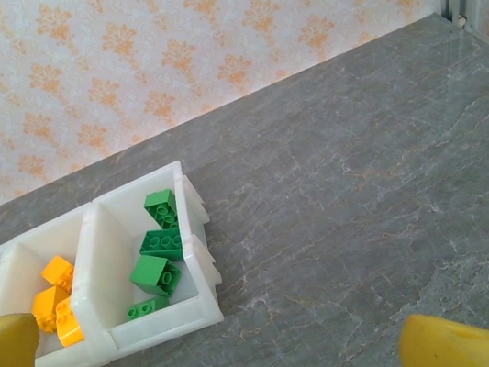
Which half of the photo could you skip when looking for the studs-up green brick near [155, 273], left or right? right
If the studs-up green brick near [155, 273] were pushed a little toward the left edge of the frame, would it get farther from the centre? yes
